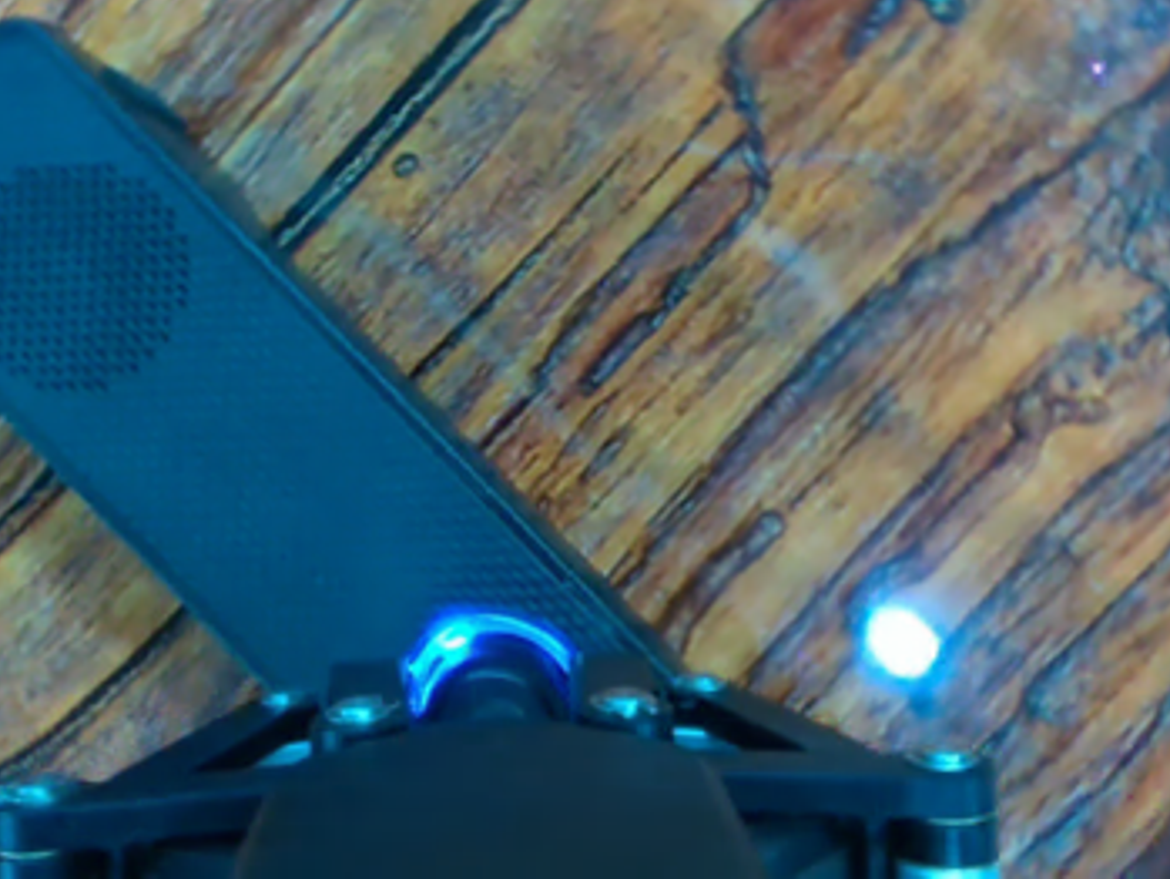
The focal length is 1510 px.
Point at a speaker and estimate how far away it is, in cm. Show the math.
Pixel: (38, 219)
Edges: (131, 545), (352, 330)
Size in the image = √((352 - 131)² + (545 - 330)²) = 308 px
Real size ≈ 5.9 cm
Depth = focal length × real size / size in the image = 1510 × 5.9 / 308 = 28.9 cm
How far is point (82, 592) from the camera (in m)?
0.354
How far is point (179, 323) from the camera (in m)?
0.287
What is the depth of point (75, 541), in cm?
35.3
